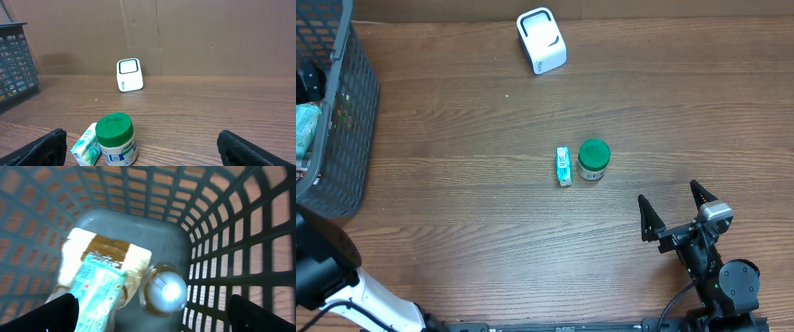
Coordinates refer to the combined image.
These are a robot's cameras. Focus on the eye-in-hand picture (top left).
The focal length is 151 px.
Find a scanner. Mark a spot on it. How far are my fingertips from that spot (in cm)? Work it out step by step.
Where the fingertips would meet: at (146, 137), depth ~ 9.5 cm
Scanner: at (128, 75), depth ~ 53.9 cm
Forward = object depth - fingertip depth = 53.9 - 9.5 = 44.4 cm
Right of the fingertips ~ -6.4 cm
Down from the fingertips ~ -6.0 cm
Total distance = sqrt(forward**2 + right**2 + down**2) = sqrt(44.4**2 + (-6.4)**2 + (-6.0)**2) = 45.3 cm
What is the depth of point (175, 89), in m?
0.530
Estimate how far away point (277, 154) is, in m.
0.265
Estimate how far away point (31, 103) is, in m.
0.562
